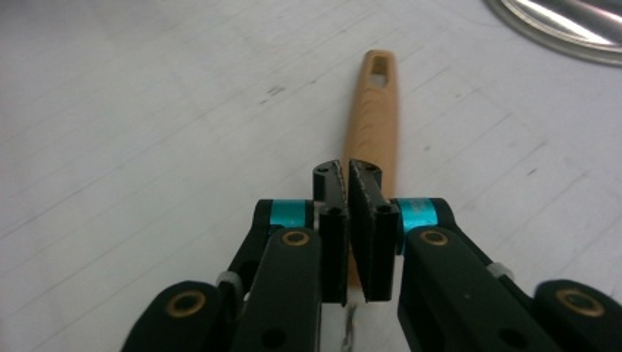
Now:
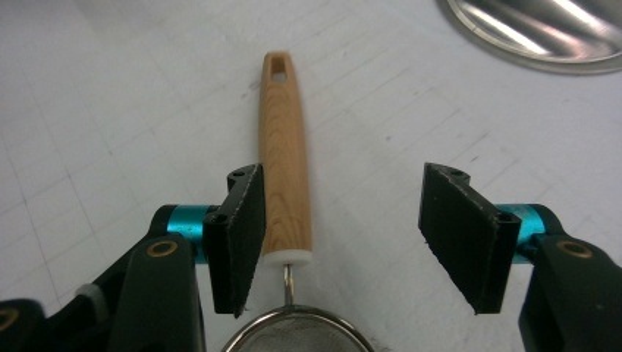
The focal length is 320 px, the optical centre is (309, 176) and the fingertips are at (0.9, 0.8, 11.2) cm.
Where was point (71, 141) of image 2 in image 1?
[79, 155]
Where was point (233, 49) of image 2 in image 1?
[252, 51]
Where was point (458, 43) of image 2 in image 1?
[506, 36]
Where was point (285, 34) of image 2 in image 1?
[308, 33]
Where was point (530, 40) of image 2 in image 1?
[592, 31]
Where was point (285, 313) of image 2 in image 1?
out of view
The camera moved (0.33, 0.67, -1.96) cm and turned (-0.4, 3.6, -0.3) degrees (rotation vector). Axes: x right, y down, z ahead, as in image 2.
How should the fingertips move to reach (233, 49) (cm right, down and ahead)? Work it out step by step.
In image 1: (252, 51)
Lens distortion: small
With the camera's turn undone = (252, 51) rotated by (0.4, -3.6, 0.3) degrees = (231, 46)
Shift in y = 46 − 49 = -3 px, too small to triangulate
Estimated depth ≈ 20.7 cm
Right of the camera = (x − centre x) × depth / focal length = (233 − 309) × 20.7 / 320 = -4.9 cm
Down from the camera = (y − centre y) × depth / focal length = (49 − 176) × 20.7 / 320 = -8.2 cm
From the fingertips = (right, down, depth) − fingertips = (-4.9, -8.2, 20.7) − (0.9, 0.8, 11.2) = (-5.8, -9.0, 9.5) cm
Between the fingers? no
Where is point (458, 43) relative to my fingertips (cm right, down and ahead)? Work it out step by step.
In image 1: (506, 36)
Lens distortion: small
With the camera's turn undone = (506, 36) rotated by (0.4, -3.6, 0.3) degrees = (481, 39)
Shift in x = 481 − 458 = 23 px
Pixels from centre = 481 − 309 = 172 px
Depth = (focal length × move right − pixels from centre × move ahead) / shift = (320 × 0.33 − 172 × (-1.96)) / 23 = (105.6 − (-337.12)) / 23 = 442.72 / 23 = 19.2 cm
Right of the camera = (x − centre x) × depth / focal length = (458 − 309) × 19.2 / 320 = 8.9 cm
Down from the camera = (y − centre y) × depth / focal length = (43 − 176) × 19.2 / 320 = -8.0 cm
From the fingertips = (right, down, depth) − fingertips = (8.9, -8.0, 19.2) − (0.9, 0.8, 11.2) = (8.0, -8.8, 8.0) cm
Between the fingers? no
